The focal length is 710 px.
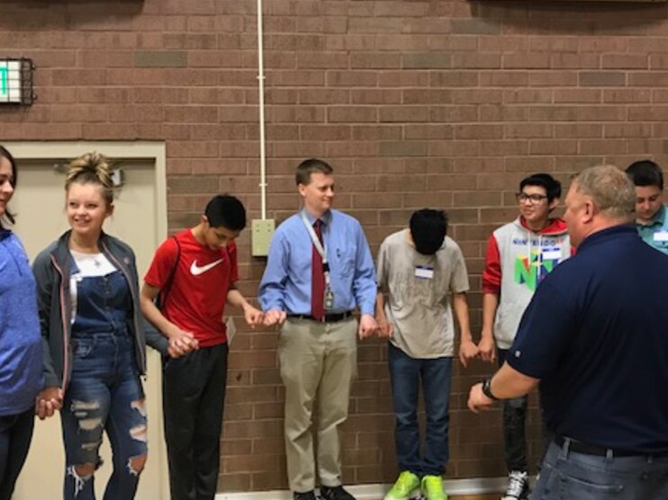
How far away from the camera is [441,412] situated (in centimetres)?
335

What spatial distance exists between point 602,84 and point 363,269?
1720 mm

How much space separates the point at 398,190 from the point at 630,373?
211 cm

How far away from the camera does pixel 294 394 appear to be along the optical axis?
3277 millimetres

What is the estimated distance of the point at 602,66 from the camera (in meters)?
3.79

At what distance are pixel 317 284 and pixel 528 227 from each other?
1.03 metres

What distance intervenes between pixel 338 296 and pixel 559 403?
1514mm

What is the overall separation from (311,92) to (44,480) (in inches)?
96.6

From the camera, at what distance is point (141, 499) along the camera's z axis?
382cm

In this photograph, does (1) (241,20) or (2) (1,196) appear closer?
(2) (1,196)

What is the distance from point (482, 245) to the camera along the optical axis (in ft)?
12.4

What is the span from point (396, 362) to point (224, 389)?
85 centimetres

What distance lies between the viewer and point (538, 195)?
3193 mm

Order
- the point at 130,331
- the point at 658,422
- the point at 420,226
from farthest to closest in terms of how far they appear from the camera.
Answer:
the point at 420,226
the point at 130,331
the point at 658,422

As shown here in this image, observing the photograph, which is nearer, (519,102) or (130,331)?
(130,331)

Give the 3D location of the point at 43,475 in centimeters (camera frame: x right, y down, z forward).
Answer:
(-151, 117, 378)

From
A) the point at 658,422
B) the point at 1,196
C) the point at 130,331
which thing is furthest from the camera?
the point at 130,331

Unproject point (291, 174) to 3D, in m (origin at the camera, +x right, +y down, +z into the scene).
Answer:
(-0.22, -0.39, 3.69)

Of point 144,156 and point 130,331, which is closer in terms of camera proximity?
point 130,331

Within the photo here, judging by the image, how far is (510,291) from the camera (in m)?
3.33

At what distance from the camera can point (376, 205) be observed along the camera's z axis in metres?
3.73

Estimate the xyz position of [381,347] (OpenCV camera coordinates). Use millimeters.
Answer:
(251, 514, 3753)

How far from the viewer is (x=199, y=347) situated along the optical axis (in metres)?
2.86
